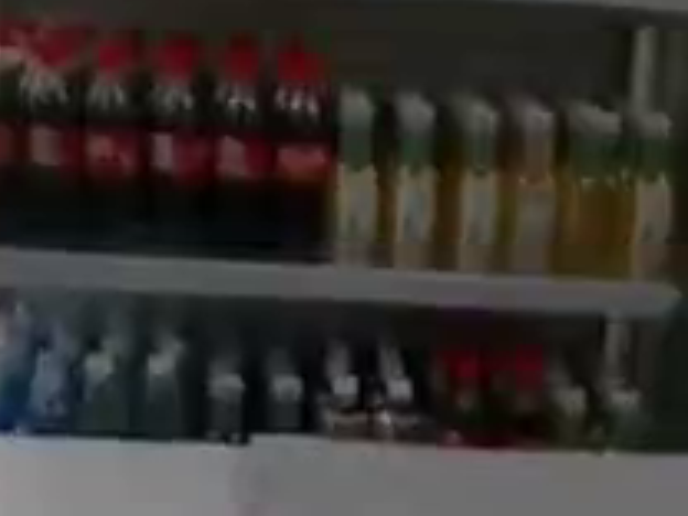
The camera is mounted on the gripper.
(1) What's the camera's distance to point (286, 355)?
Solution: 147 centimetres
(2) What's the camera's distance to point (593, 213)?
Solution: 133 centimetres
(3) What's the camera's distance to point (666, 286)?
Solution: 132 centimetres
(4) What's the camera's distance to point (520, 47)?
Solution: 163 centimetres
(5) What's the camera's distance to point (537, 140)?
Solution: 131 centimetres
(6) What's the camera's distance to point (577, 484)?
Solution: 54 centimetres
